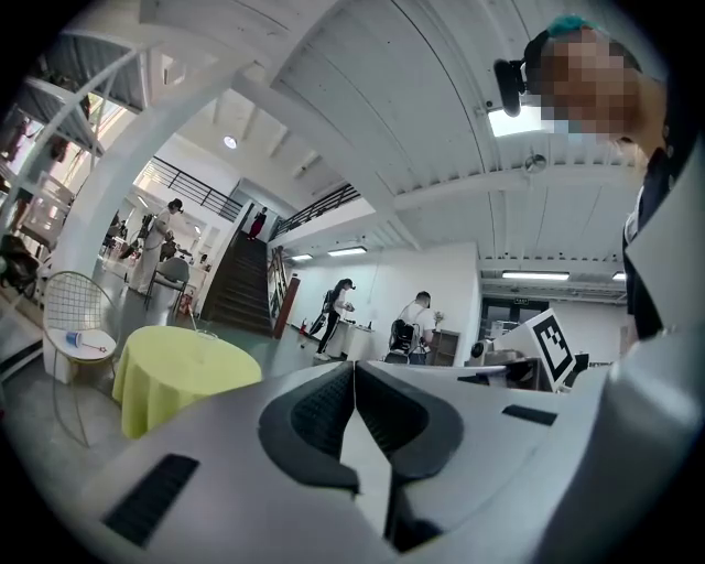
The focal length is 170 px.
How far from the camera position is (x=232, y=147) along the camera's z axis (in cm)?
397.4

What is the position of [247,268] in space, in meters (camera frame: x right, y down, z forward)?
(-2.873, -0.377, 4.099)

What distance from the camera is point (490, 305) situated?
383.7 centimetres

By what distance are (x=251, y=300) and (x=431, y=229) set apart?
3807 mm

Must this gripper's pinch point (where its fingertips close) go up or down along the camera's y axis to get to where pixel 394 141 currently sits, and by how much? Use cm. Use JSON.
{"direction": "up", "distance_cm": 149.1}

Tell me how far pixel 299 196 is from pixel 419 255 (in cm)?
631.2

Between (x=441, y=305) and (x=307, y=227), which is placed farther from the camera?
(x=307, y=227)

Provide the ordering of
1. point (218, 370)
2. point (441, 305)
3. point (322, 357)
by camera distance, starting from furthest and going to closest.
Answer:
point (322, 357)
point (441, 305)
point (218, 370)

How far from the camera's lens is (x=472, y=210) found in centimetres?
184.2

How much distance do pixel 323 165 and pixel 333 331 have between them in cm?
604.3

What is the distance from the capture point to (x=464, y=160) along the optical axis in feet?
4.192

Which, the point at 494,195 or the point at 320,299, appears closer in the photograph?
the point at 494,195

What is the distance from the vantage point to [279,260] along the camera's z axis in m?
4.485

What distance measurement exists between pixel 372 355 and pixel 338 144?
10.090 ft

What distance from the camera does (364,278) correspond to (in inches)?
145.20

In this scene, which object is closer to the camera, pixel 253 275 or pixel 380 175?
pixel 380 175

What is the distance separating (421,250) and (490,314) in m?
3.027

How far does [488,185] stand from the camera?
51.16 inches

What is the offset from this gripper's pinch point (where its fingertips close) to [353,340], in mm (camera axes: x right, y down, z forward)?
(1, 949, 2619)

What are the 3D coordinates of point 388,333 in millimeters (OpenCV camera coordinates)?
(617, 886, 2764)

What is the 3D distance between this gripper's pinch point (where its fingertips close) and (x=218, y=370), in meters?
0.732

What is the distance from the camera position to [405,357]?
5.528ft

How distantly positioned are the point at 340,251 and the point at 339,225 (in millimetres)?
830

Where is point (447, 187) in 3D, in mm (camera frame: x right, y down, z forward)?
(1086, -1077, 1598)

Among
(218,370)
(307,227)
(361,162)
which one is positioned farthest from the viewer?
(307,227)

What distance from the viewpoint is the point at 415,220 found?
8.087ft

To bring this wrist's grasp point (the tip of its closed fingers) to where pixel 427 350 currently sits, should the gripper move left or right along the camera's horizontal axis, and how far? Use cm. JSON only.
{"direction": "right", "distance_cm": 82.8}
